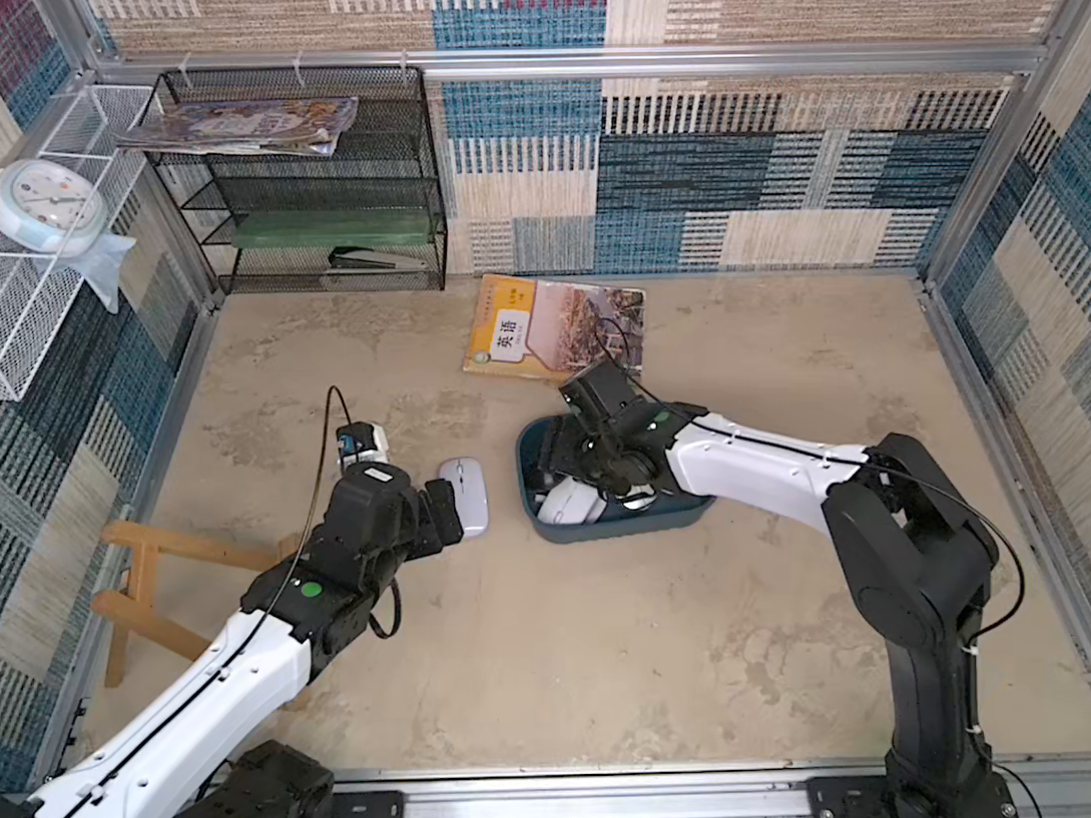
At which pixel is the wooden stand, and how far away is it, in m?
(134, 607), 0.685 m
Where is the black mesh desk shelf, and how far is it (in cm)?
(279, 177), 110.7 cm
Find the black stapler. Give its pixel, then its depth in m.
(343, 257), 1.114 m
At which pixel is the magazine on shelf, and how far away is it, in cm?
(311, 125), 88.7 cm
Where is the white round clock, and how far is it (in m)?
(37, 205), 0.761 m
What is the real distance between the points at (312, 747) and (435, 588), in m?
0.210
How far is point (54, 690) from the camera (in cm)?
87.6
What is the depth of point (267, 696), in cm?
53.0
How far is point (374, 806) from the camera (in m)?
0.765
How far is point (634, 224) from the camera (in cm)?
118.9
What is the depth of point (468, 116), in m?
1.034
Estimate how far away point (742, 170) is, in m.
1.121
